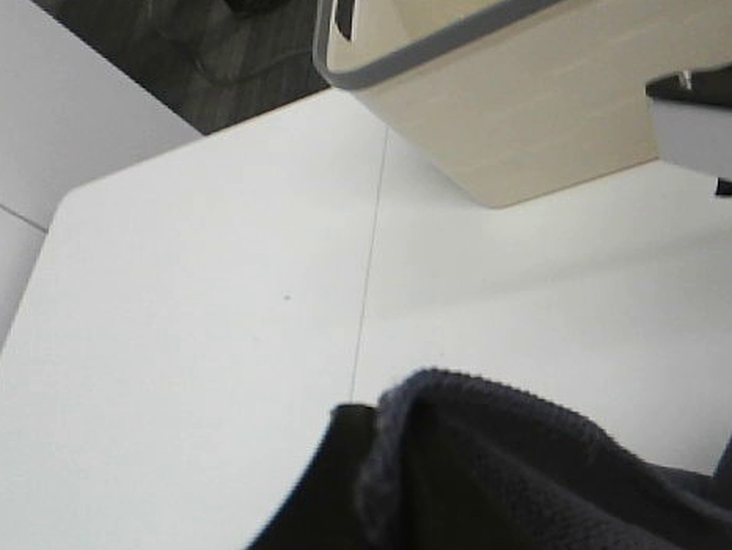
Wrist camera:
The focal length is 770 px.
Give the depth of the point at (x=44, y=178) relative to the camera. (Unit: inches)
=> 47.4 inches
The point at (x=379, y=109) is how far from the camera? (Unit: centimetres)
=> 54.7 centimetres
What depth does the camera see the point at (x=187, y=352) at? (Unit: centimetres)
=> 81.7 centimetres
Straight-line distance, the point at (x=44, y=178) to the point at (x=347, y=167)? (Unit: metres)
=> 0.621 metres
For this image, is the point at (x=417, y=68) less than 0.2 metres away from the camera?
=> no
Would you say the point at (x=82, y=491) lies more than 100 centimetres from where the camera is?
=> no
